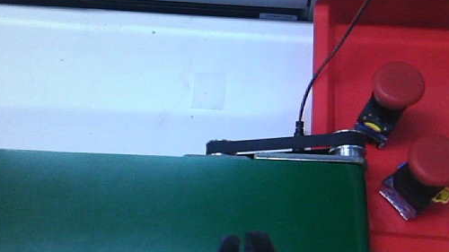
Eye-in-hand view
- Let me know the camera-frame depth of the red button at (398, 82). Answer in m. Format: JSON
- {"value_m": 0.326}
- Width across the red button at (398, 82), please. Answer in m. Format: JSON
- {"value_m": 0.036}
